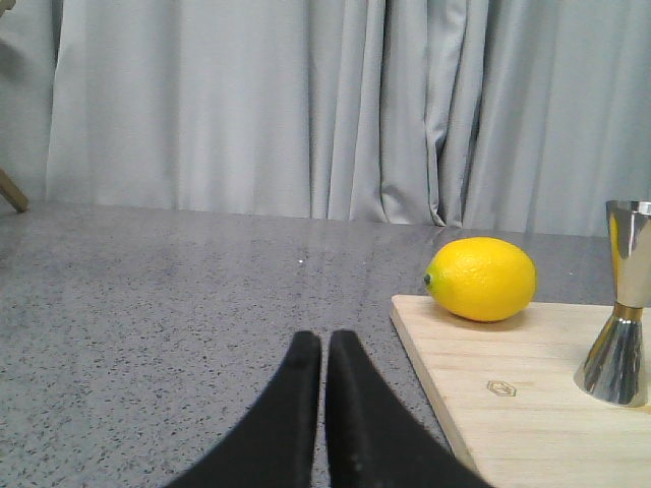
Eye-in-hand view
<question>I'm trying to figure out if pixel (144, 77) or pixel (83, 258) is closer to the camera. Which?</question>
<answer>Pixel (83, 258).</answer>
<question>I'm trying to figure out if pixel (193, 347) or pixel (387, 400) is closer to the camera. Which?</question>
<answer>Pixel (387, 400).</answer>
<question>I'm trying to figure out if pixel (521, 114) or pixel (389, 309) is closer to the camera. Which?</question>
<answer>Pixel (389, 309).</answer>
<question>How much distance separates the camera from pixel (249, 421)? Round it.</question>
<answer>Roughly 8cm.</answer>
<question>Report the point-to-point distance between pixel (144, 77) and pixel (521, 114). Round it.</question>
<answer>Roughly 54cm.</answer>
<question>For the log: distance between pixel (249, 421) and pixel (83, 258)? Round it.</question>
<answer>Roughly 50cm.</answer>
